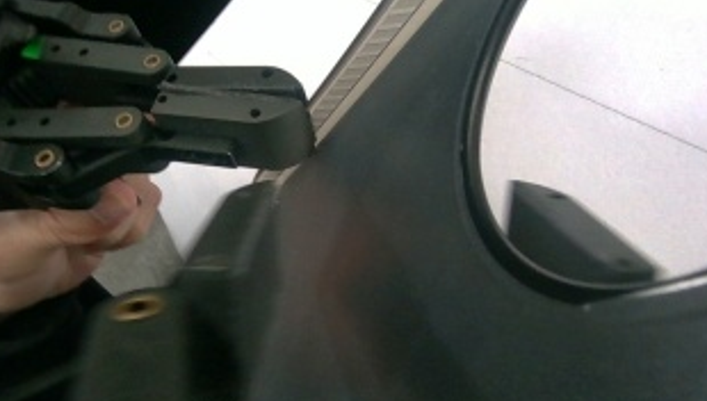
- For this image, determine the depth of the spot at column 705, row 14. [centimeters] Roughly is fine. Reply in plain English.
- In this image, the depth of the spot at column 705, row 14 is roughly 18 centimeters.
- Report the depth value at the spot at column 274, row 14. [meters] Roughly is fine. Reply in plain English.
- Along the camera's viewing axis, the spot at column 274, row 14 is 0.37 meters out.
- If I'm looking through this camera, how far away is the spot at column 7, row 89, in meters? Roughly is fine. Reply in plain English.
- The spot at column 7, row 89 sits 0.15 meters from the camera.
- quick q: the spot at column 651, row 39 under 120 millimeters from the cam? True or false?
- False
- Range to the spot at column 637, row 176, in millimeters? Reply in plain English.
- The distance from the camera to the spot at column 637, row 176 is 174 millimeters.
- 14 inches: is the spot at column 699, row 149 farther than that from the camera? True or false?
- False
